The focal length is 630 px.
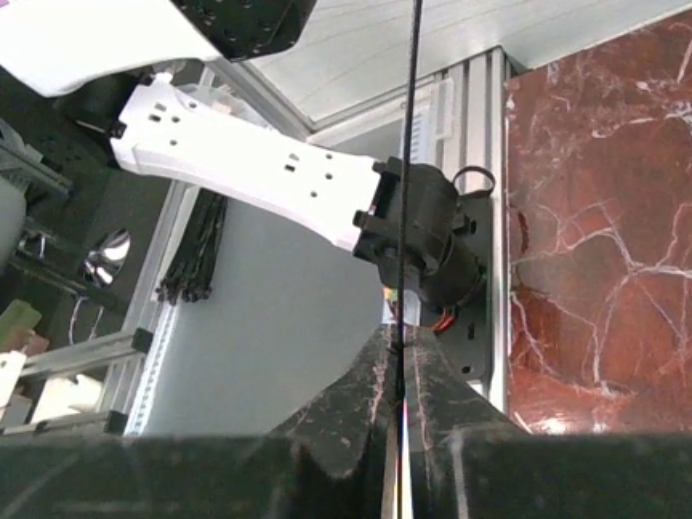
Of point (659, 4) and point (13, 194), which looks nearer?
point (659, 4)

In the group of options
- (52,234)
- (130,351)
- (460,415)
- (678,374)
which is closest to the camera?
(460,415)

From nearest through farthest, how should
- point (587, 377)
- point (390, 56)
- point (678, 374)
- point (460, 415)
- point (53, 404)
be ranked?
point (460, 415)
point (678, 374)
point (587, 377)
point (390, 56)
point (53, 404)

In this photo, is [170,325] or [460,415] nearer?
[460,415]

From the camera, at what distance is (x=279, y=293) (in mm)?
746

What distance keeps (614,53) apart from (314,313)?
41.1 centimetres

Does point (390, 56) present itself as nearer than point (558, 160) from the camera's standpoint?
No

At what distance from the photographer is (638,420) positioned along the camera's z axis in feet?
1.39

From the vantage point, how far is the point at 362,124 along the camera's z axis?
841 millimetres

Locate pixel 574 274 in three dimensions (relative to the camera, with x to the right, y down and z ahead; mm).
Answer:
(192, 13, 512)

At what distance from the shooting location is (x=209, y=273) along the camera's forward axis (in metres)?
0.84

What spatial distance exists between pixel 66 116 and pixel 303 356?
0.33 meters

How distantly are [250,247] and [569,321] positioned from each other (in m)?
0.46

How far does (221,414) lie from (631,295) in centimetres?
45.3

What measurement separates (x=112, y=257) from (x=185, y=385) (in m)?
2.04

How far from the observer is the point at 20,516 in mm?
32

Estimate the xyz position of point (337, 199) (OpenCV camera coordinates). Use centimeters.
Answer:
(-0.6, -4.4, 46.6)

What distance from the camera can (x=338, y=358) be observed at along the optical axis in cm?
63.7

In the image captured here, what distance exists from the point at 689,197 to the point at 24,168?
322.9 cm

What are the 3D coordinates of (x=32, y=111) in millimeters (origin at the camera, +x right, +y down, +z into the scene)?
(-206, -98, 435)

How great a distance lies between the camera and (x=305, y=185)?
46.7 cm

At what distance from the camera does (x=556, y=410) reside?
46.5 centimetres

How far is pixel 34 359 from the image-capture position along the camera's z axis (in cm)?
99.6
